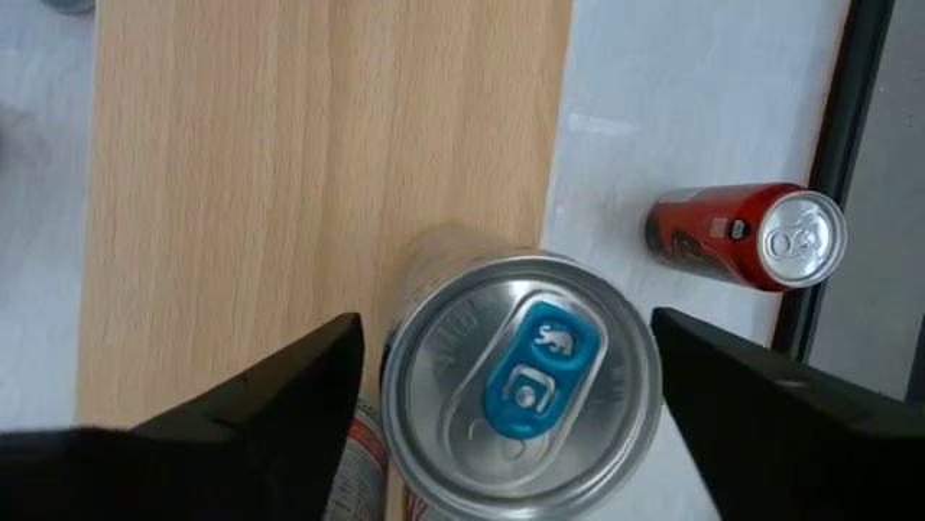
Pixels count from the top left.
Is the blue-tabbed can at (515, 379) at a distance of less than 0.056 m from the tips of the gripper fingers?
A) No
B) Yes
B

